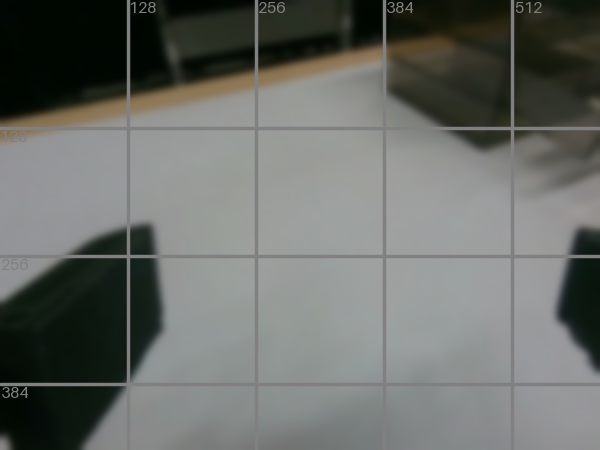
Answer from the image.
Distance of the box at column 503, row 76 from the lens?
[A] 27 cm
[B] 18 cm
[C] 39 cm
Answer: A
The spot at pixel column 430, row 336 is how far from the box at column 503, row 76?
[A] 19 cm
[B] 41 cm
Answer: A
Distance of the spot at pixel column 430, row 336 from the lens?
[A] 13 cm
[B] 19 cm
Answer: B
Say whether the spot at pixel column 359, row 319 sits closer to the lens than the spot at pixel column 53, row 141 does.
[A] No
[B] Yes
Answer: B
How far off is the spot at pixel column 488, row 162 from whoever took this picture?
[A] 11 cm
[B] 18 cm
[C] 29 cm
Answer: C
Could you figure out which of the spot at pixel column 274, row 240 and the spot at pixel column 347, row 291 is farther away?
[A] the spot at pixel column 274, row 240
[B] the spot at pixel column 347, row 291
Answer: A
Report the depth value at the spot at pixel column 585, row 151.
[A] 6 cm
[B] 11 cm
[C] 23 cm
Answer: C
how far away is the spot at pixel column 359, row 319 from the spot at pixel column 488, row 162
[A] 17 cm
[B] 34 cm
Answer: A
